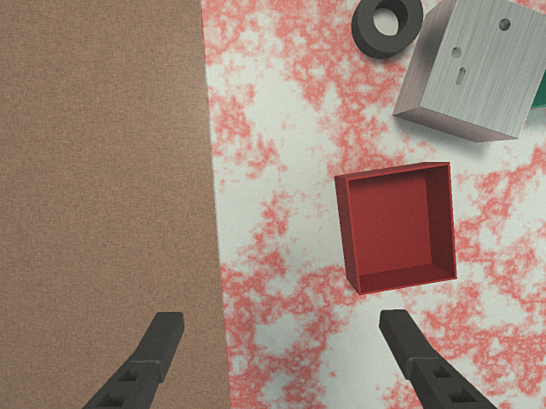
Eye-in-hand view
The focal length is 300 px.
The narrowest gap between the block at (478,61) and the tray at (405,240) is 3.4 cm.
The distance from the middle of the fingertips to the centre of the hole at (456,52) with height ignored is 21.4 cm.
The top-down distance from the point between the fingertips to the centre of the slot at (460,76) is 20.6 cm.
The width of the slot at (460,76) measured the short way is 0.5 cm.
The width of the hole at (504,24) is 1.0 cm.
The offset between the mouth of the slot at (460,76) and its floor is 0.5 cm.
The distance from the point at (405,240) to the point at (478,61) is 17.6 cm.
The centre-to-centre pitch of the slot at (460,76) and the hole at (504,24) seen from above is 5.3 cm.
